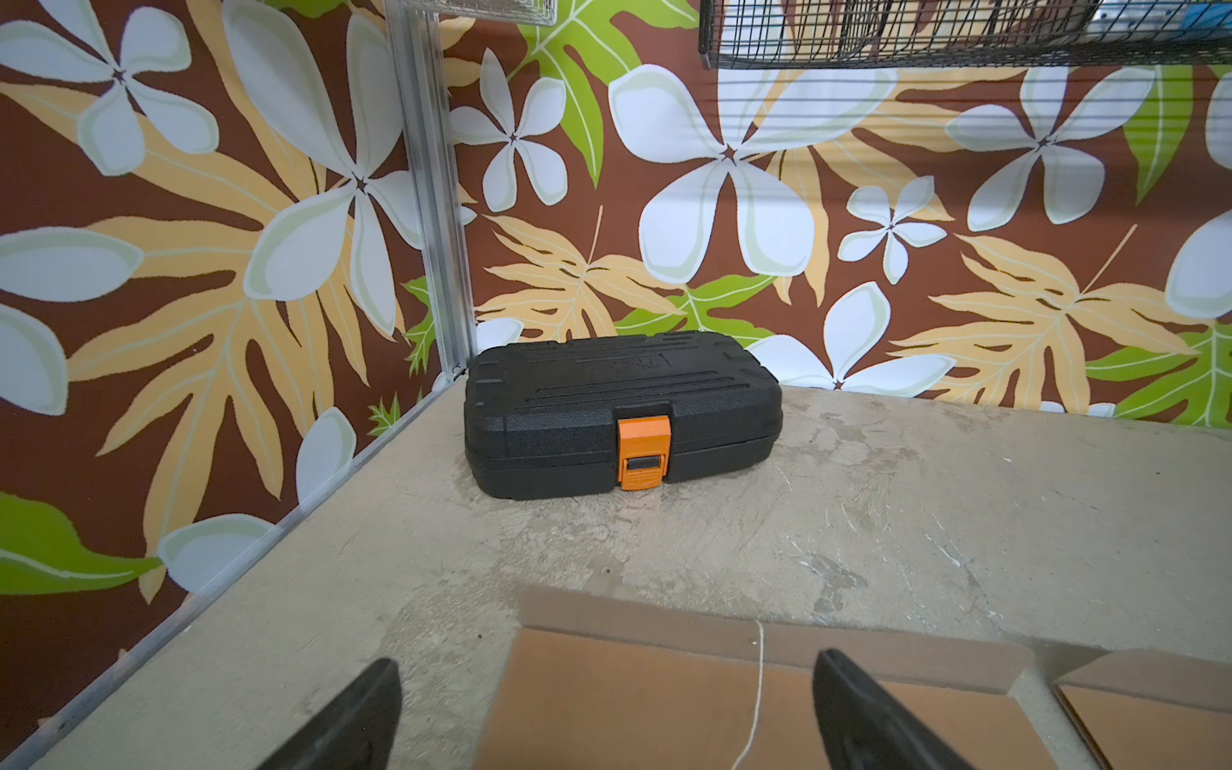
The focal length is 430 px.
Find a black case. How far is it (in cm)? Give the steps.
Pixel: (549, 394)
Edge pixels: (465, 425), (780, 403)
Size in the image = sqrt((780 - 465)^2 + (425 - 403)^2) = 316 px
True size: about 22.8 cm
Depth = focal length * true size / size in the image = 430 * 22.8 / 316 = 31.0 cm
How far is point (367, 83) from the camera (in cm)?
39.2
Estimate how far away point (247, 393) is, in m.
0.317
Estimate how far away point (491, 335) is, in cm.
54.9
